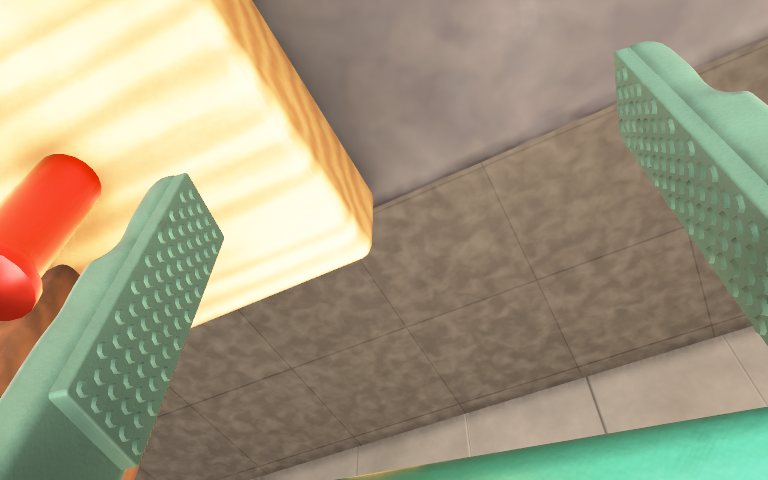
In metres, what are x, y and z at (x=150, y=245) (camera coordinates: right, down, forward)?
(-0.050, 0.001, 0.125)

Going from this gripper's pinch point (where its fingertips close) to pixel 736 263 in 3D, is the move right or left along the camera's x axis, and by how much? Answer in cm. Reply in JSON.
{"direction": "right", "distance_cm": 5.1}

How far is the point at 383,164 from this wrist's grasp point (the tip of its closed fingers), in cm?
10.7

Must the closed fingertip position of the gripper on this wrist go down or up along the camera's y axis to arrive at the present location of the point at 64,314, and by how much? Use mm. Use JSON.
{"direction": "down", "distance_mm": 35}

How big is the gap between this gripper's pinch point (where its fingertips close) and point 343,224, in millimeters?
75

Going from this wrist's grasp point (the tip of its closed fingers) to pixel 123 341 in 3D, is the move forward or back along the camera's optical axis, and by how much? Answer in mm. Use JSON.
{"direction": "back", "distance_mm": 37}

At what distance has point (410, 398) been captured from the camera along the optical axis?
1674mm

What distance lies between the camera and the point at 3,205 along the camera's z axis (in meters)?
0.173

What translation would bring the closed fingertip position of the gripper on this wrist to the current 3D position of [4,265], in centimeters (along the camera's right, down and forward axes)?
(-10.5, 2.8, 1.1)

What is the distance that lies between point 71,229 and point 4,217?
2.1 centimetres

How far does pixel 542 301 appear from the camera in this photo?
1448mm

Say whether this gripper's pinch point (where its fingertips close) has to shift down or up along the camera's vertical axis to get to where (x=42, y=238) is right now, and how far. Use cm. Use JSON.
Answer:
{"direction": "down", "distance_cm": 2.1}

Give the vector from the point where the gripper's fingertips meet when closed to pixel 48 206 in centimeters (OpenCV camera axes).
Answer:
(-10.6, 1.1, 3.4)

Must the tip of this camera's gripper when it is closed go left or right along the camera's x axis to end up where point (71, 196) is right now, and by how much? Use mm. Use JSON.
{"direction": "left", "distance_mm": 104}

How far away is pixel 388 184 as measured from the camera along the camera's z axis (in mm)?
257

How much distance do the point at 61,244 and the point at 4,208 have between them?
0.060ft

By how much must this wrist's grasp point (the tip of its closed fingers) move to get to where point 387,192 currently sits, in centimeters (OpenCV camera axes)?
(-0.2, 0.0, 11.6)

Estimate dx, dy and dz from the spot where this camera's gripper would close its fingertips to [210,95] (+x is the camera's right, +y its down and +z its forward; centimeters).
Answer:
(-5.9, -2.5, 4.1)

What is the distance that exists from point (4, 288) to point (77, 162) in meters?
0.056

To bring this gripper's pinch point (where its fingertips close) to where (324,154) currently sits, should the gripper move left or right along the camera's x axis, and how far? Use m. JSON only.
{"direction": "left", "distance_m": 0.025}
